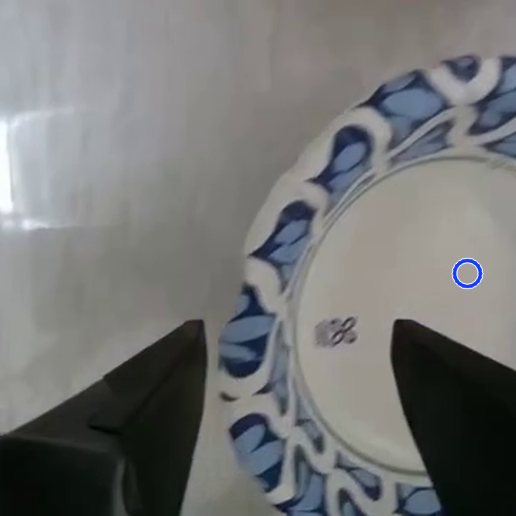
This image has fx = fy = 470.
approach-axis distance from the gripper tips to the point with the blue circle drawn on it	71 millimetres.
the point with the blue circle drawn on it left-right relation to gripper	Right.
